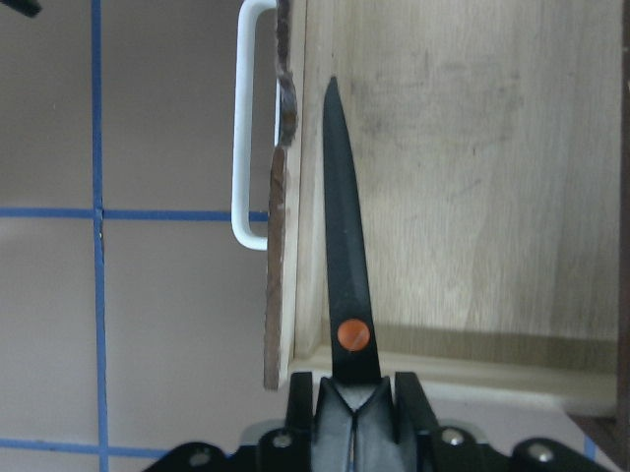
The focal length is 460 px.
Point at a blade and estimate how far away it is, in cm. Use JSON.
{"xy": [355, 366], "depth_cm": 14.4}
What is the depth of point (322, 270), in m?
0.327
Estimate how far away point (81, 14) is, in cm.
45.8
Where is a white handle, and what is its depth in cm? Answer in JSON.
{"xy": [246, 236], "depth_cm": 30.0}
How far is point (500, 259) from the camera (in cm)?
30.3
